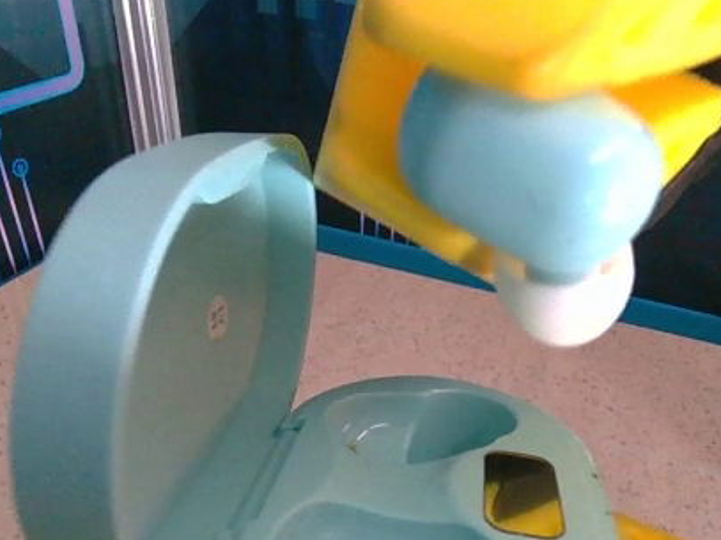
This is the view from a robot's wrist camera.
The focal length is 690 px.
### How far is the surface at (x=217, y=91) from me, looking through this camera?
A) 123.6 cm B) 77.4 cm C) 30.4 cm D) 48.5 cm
B)

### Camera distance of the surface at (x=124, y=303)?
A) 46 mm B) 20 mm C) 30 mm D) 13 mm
A)

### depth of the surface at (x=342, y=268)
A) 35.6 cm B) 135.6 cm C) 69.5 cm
C)

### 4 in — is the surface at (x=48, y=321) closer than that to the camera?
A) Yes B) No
A)

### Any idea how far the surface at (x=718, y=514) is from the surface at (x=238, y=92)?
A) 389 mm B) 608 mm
B)

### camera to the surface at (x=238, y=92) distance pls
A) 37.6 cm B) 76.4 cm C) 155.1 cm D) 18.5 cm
B)

